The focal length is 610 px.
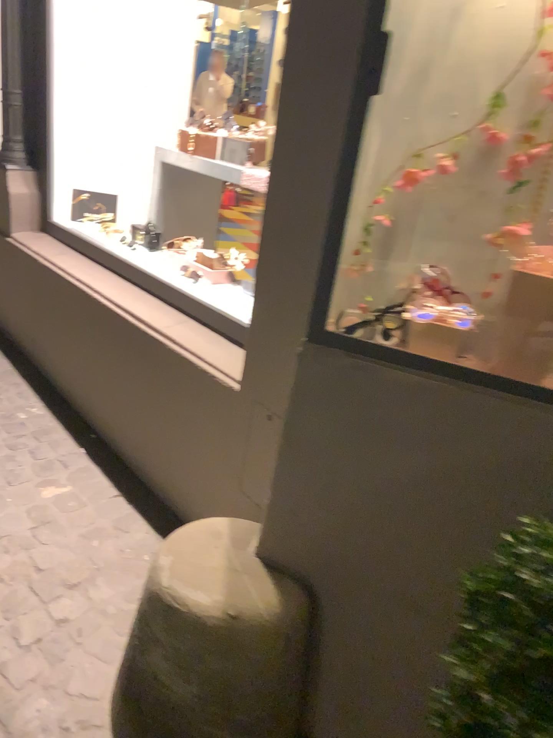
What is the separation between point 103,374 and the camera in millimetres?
2324

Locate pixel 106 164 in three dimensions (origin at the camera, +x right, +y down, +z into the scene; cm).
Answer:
(-82, -95, 296)

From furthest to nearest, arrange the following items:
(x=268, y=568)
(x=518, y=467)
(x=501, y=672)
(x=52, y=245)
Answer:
(x=52, y=245) > (x=268, y=568) > (x=518, y=467) > (x=501, y=672)

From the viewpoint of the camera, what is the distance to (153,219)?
9.94ft

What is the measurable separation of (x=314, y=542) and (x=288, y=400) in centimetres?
31

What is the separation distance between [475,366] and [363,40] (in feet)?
2.10

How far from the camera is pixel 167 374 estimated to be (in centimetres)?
195

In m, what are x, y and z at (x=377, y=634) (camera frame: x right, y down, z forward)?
(0.22, 0.58, 1.29)

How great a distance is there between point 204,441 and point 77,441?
0.73 metres

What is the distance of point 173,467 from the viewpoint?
6.58ft

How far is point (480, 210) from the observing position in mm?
1151

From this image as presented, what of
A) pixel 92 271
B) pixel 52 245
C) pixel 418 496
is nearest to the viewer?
pixel 418 496

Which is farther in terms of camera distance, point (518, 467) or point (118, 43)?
point (118, 43)

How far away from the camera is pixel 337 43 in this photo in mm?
1217

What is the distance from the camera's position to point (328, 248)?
1.24 meters

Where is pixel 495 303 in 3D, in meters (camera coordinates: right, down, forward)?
(0.41, -0.11, 1.13)

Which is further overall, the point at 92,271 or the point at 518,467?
the point at 92,271

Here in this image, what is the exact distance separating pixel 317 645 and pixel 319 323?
70 centimetres

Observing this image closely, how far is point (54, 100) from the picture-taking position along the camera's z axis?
2691mm

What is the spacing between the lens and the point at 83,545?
1.82 m

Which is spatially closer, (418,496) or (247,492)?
(418,496)

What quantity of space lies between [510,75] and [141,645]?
131 cm

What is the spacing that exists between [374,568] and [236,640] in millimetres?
312
